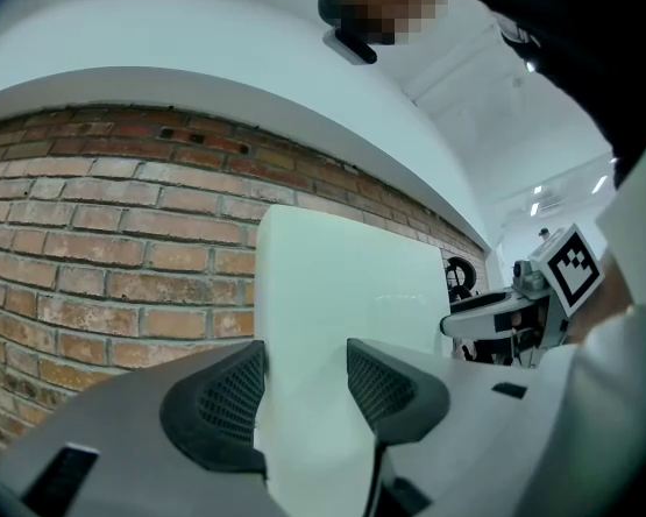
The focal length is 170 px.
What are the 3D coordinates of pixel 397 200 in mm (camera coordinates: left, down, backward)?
(-335, -256, -744)

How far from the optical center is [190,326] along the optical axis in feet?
0.794

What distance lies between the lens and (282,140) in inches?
17.71

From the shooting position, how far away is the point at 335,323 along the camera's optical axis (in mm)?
107

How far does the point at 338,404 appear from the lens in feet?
0.315

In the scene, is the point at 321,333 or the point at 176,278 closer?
the point at 321,333

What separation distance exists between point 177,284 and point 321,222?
0.949ft

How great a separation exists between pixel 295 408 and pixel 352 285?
0.281ft

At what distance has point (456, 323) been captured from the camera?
0.163m

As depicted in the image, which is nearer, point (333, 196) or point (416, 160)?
point (333, 196)

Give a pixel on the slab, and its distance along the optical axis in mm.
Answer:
(342,302), 112 mm

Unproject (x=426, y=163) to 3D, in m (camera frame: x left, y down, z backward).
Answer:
(-0.516, -0.462, -0.750)

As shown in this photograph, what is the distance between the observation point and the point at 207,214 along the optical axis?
11.80 inches

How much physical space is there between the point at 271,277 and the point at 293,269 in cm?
1.4

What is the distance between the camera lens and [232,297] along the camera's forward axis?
296 mm

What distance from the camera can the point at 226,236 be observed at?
31.4cm

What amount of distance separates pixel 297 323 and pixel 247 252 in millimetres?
275

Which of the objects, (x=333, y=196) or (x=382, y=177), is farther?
(x=382, y=177)

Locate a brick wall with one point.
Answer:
(75, 267)
